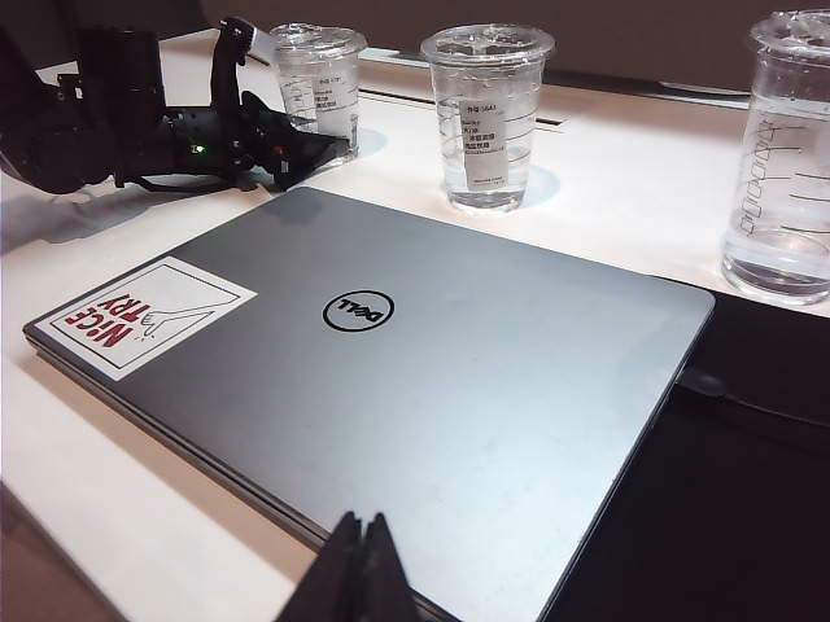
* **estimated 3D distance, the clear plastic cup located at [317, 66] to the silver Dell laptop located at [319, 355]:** 31.4 cm
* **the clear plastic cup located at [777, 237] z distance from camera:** 33.5 cm
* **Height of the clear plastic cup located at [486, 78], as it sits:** 12.4 cm
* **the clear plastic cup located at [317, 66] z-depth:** 50.8 cm
